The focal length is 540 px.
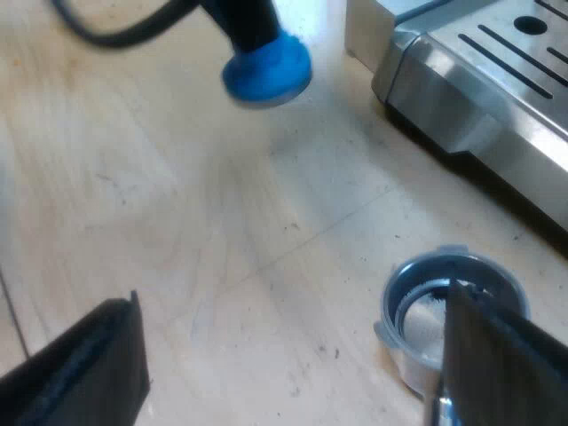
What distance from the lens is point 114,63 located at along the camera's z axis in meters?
0.394

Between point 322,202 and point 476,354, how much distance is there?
215 mm

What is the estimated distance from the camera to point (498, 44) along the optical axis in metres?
0.303

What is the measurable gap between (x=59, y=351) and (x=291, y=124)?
283 mm

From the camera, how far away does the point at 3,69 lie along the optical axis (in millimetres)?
394

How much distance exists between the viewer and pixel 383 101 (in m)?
0.337

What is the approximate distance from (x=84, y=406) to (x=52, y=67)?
14.57 inches

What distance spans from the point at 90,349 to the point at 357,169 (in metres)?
0.255

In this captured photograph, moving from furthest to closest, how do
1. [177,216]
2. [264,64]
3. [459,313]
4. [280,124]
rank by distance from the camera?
[280,124], [177,216], [264,64], [459,313]

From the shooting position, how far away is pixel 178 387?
247 millimetres

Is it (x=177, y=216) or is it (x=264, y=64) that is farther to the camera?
(x=177, y=216)

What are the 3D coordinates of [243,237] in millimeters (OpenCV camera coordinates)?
(-26, 8, 296)

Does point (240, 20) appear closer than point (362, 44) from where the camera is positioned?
Yes

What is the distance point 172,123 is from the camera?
13.92 inches

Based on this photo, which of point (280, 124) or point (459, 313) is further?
point (280, 124)

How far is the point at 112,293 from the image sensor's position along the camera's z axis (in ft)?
0.911

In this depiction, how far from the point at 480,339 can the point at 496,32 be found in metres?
0.263

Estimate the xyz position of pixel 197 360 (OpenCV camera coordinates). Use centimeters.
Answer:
(-4.4, 6.5, 25.4)

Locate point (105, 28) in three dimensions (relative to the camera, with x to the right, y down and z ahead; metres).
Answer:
(-0.143, -0.149, 0.420)

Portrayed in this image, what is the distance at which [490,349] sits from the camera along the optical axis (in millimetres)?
93

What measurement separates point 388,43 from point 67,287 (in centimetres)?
24.0

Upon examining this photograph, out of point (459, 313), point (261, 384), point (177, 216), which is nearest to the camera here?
point (459, 313)

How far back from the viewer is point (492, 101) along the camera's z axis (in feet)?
0.913
